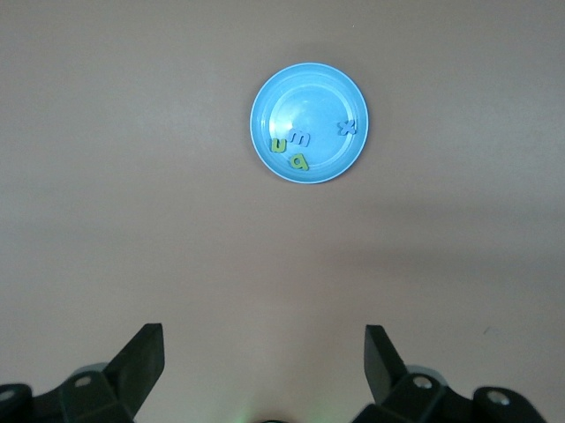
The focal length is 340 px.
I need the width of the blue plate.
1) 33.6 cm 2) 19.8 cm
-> 2
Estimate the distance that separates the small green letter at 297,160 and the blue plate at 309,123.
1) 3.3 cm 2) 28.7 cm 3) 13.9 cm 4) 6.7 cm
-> 4
